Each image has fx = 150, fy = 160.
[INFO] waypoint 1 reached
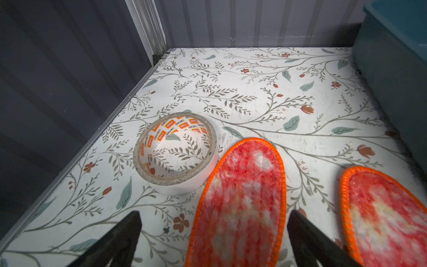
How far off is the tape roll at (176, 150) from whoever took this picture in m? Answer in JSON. {"estimate_m": 0.184}
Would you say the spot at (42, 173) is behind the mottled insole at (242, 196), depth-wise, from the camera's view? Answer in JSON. {"estimate": true}
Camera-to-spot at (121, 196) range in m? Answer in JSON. {"estimate_m": 0.156}
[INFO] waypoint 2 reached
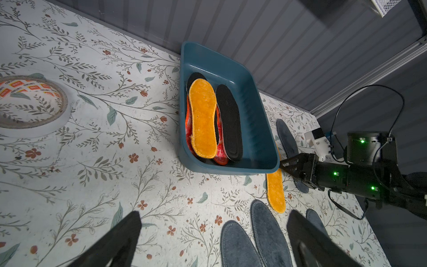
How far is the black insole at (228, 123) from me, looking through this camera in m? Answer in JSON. {"estimate_m": 0.397}
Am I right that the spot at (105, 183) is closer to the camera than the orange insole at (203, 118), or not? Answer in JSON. {"estimate": true}
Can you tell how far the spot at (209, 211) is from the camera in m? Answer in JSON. {"estimate_m": 0.292}
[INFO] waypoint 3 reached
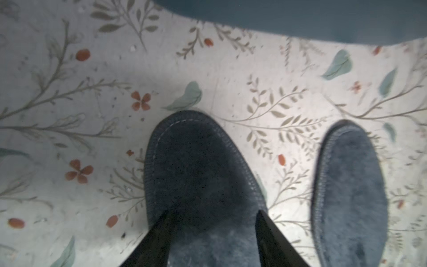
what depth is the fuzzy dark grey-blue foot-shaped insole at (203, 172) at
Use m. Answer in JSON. {"estimate_m": 0.101}
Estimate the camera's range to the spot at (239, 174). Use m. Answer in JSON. {"estimate_m": 0.107}
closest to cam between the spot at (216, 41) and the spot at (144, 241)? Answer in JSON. {"estimate": "spot at (144, 241)"}
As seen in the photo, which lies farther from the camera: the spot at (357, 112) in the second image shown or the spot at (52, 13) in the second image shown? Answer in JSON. {"estimate": "spot at (357, 112) in the second image shown"}
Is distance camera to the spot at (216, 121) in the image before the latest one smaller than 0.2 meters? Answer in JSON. {"estimate": false}
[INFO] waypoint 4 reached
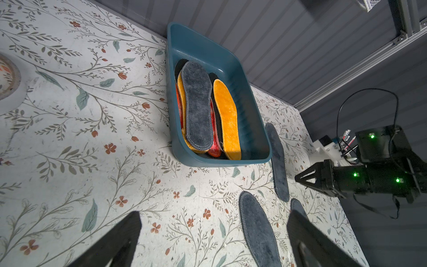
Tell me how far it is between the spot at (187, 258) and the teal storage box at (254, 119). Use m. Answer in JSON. {"estimate_m": 0.315}
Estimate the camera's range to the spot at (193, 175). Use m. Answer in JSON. {"estimate_m": 0.296}
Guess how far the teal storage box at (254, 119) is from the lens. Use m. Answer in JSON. {"estimate_m": 0.405}
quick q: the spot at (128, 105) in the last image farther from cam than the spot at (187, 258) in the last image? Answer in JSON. {"estimate": true}
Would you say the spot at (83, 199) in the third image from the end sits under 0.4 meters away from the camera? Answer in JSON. {"estimate": true}
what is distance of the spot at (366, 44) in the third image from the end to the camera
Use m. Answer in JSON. {"estimate_m": 0.531}
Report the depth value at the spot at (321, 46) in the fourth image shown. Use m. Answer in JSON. {"estimate_m": 0.555}
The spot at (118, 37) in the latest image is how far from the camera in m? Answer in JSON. {"estimate_m": 0.337}
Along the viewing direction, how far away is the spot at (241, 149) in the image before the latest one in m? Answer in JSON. {"estimate_m": 0.111}
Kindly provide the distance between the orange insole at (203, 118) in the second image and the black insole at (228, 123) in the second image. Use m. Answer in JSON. {"estimate_m": 0.082}
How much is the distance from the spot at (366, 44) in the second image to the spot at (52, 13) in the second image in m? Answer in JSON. {"estimate_m": 0.925}
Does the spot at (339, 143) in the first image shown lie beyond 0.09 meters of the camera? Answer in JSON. {"estimate": true}
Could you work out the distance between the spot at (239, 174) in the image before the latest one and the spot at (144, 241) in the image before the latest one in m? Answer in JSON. {"estimate_m": 0.066}
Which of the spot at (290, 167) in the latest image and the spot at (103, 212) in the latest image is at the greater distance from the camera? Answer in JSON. {"estimate": "spot at (290, 167) in the latest image"}
